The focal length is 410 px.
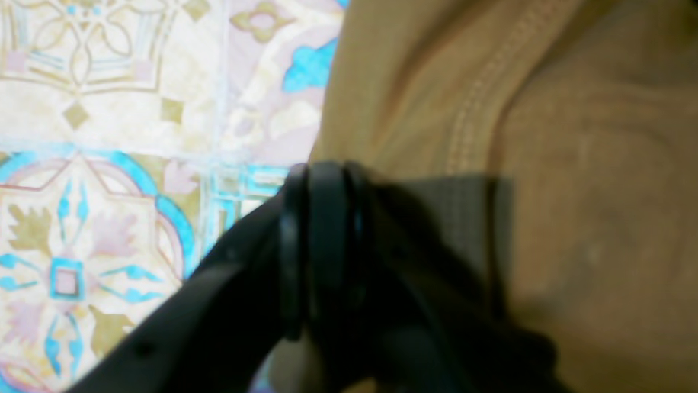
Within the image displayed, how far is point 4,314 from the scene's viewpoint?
130 millimetres

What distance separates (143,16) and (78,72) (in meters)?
0.029

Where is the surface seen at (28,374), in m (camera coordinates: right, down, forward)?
(-0.107, 0.059, 0.129)

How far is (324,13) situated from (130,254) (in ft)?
0.325

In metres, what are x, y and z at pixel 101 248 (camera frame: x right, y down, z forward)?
(-0.081, 0.017, 0.130)

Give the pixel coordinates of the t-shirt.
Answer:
(629, 205)

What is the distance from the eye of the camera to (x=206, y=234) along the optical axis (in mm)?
130

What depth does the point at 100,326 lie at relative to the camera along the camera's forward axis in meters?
0.128

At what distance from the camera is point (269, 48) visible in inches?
5.20

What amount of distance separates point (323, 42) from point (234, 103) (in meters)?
0.034

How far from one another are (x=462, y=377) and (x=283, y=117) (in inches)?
3.77

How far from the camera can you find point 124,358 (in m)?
0.058

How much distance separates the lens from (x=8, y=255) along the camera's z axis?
13.1 cm

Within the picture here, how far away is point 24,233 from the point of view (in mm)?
131

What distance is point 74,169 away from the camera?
132 mm
